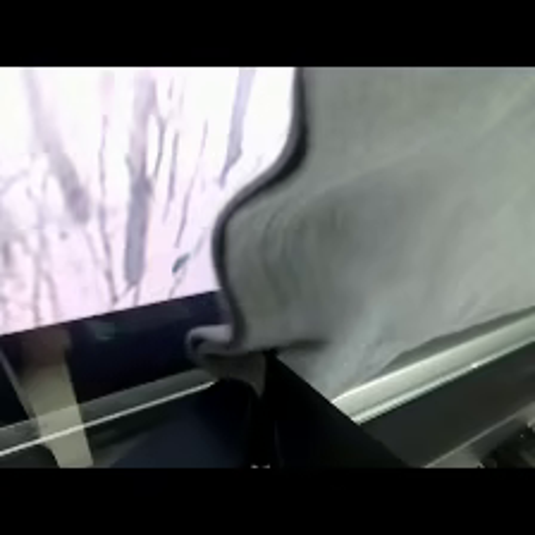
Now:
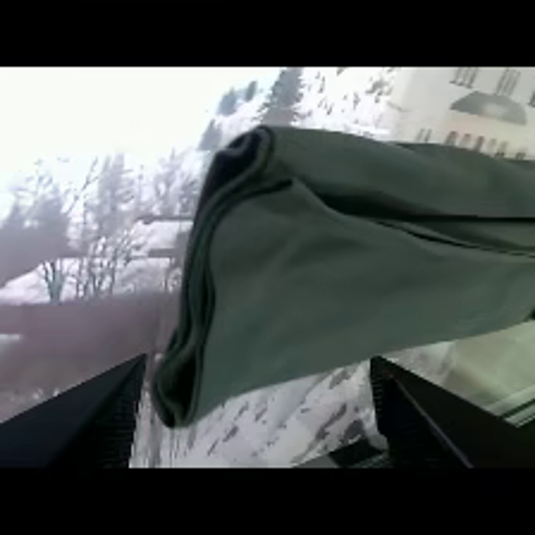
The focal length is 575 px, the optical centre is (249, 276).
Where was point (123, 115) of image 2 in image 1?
out of view
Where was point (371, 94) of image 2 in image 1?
out of view
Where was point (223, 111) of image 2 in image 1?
out of view
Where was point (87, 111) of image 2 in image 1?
out of view
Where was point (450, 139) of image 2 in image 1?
out of view
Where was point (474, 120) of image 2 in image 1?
out of view
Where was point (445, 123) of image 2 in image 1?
out of view
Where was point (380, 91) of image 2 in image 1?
out of view
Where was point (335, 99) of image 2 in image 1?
out of view
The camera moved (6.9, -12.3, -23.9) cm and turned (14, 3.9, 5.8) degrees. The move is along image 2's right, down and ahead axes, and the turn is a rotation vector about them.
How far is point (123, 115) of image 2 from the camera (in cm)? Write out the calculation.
Same point in image 1: out of view, so can't triangulate
Depth ≈ 23.6 cm
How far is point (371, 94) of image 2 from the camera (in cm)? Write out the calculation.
Same point in image 1: out of view, so can't triangulate
Depth ≈ 32.1 cm
